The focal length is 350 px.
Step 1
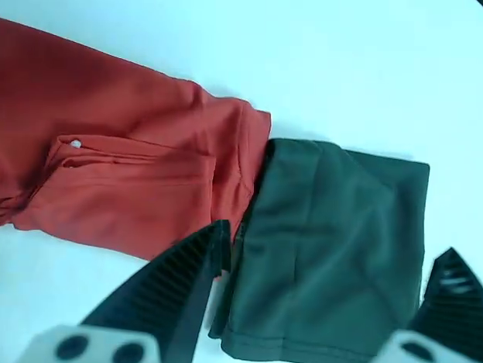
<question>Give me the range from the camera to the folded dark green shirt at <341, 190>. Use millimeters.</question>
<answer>Approximately 259 mm.</answer>
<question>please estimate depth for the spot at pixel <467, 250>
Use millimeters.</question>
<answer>Approximately 316 mm.</answer>
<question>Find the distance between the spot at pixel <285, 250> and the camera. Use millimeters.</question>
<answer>Approximately 256 mm.</answer>
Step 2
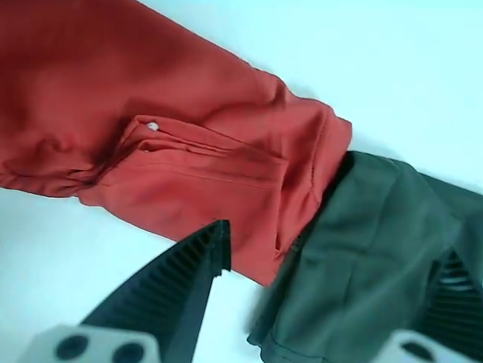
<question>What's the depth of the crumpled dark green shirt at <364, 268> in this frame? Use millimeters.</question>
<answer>Approximately 248 mm.</answer>
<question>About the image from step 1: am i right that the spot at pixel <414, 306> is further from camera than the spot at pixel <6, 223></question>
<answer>Yes.</answer>
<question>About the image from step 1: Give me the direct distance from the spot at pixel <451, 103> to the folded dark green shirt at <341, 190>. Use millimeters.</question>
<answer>Approximately 147 mm.</answer>
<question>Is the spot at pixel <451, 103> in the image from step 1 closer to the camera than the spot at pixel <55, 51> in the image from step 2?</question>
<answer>No.</answer>
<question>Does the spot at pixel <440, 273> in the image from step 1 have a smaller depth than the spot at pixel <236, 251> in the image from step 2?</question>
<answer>Yes.</answer>
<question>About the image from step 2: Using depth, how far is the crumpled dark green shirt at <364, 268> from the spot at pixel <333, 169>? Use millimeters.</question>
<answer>Approximately 76 mm.</answer>
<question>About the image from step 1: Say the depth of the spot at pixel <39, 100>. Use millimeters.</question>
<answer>Approximately 231 mm.</answer>
